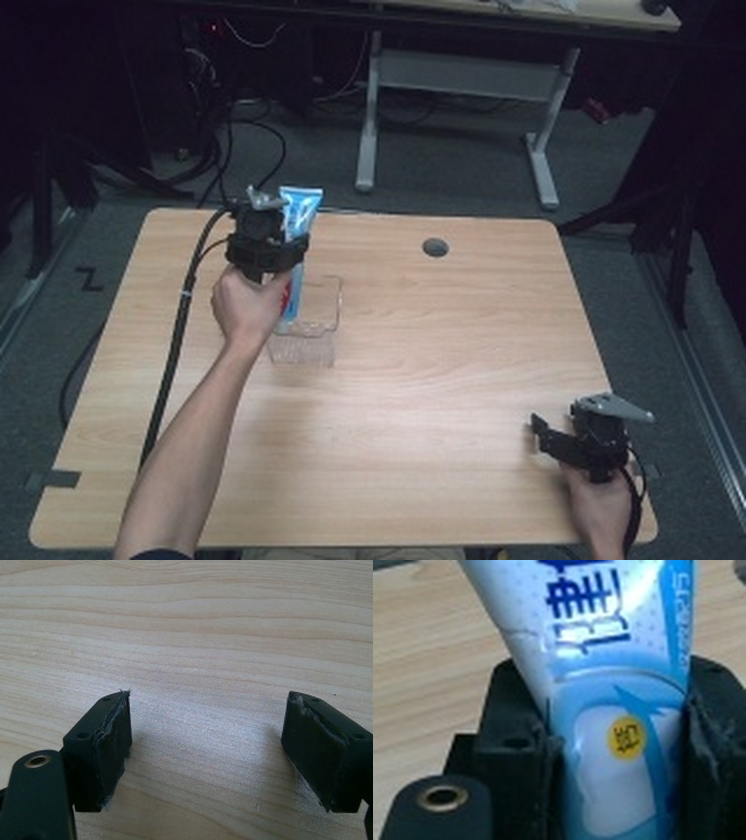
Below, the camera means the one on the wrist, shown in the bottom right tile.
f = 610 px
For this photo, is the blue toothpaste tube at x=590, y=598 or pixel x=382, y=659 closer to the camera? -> blue toothpaste tube at x=590, y=598
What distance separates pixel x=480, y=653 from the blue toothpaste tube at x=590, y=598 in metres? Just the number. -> 0.255
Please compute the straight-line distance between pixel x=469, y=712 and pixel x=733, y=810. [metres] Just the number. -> 0.250
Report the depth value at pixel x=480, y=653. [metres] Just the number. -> 0.339
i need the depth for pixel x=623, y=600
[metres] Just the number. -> 0.090
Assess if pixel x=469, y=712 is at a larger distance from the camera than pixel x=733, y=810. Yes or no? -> Yes
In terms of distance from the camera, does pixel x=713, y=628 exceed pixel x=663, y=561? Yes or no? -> Yes
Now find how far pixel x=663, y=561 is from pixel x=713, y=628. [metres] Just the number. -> 0.286
